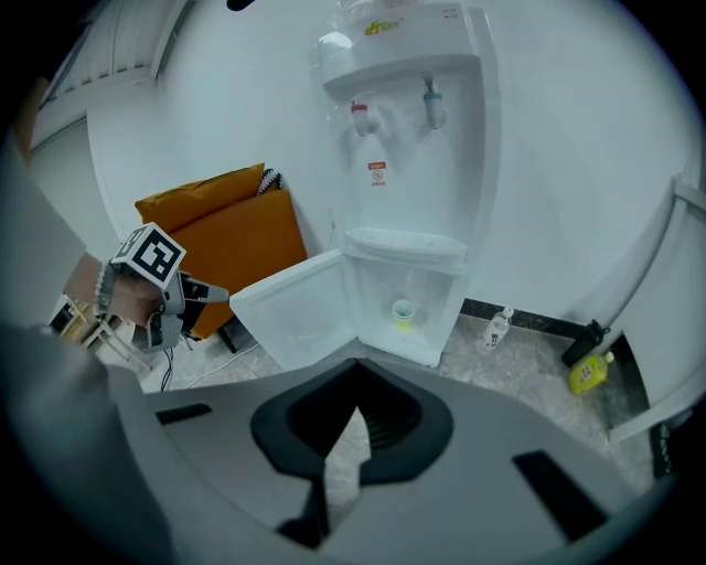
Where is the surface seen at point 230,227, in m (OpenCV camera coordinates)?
(-0.480, -0.197, 0.524)

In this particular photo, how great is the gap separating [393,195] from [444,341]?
43.2 centimetres

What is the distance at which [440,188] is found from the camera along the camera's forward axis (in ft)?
0.78

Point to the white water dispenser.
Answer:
(408, 134)

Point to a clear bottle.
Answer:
(499,328)

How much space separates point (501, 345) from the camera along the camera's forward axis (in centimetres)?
51.5

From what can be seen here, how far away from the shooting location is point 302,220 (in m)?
0.79

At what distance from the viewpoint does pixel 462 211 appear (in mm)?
239

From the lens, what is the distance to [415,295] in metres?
0.51

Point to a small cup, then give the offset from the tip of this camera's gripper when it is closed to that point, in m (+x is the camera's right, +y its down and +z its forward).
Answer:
(405, 315), offset (0.166, 0.063, 0.429)

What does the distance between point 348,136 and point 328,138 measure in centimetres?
3.7

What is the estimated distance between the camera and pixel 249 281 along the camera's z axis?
649 millimetres

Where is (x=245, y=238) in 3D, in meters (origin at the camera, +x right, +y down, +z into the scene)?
(-0.454, -0.167, 0.593)

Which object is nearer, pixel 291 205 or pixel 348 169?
pixel 348 169

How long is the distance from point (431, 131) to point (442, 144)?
0.03 meters

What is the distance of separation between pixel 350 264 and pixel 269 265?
0.50 metres

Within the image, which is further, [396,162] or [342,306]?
[342,306]

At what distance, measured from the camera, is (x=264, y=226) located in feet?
2.15

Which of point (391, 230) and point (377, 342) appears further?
point (377, 342)

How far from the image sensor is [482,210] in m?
0.20
